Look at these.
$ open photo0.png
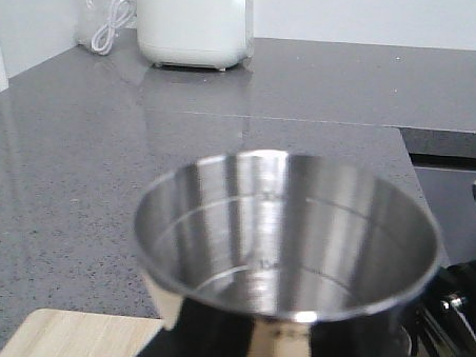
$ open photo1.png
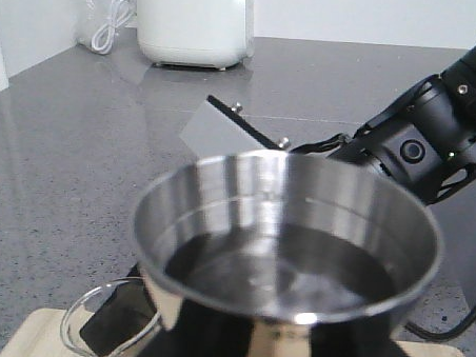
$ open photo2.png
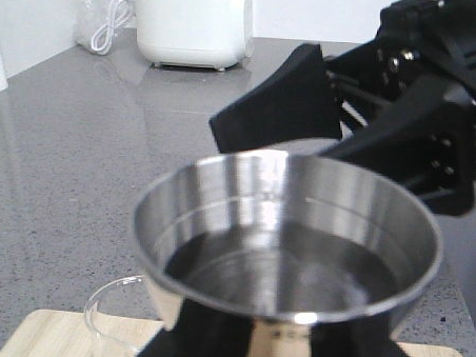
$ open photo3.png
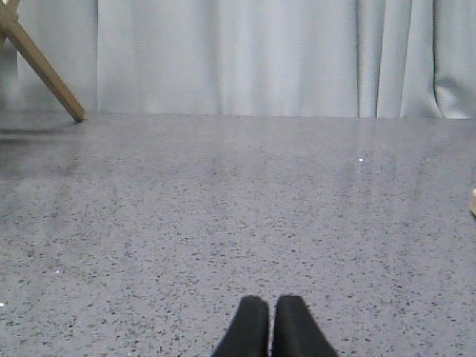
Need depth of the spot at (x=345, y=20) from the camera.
0.692m
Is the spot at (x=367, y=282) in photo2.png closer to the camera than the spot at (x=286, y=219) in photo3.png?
yep
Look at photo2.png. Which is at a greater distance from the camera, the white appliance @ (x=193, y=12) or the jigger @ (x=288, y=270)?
the white appliance
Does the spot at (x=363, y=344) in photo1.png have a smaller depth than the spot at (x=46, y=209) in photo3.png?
yep
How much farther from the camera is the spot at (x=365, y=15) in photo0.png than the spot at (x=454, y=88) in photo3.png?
0.449m
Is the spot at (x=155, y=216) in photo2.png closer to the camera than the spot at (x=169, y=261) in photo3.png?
yep
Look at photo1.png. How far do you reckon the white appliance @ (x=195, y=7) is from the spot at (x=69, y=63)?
0.238m
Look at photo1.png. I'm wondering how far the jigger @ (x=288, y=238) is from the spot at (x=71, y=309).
0.262m
